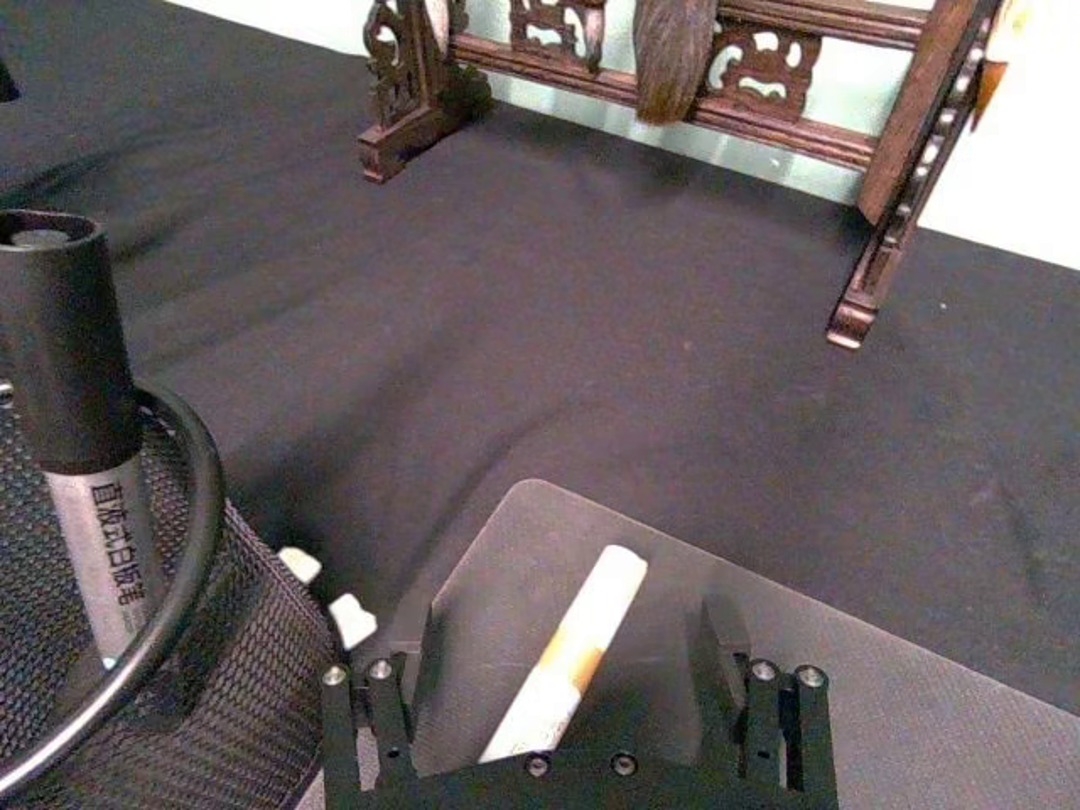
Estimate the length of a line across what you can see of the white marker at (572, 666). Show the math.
Real span ≈ 1.5 cm
Edges: (544, 649), (591, 677)
Apparent span = √((591 - 544)² + (677 - 649)²) = 55 px
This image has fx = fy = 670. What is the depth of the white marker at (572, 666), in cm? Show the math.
Distance from the camera = focal length · real span / apparent span = 670 · 1.5 / 55 = 18.3 cm
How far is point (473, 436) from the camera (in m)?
0.25
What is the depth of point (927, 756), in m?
0.17
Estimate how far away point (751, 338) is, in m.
0.27
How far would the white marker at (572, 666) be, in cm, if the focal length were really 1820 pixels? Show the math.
Distance from the camera = focal length · real span / apparent span = 1820 · 1.5 / 55 = 49.6 cm
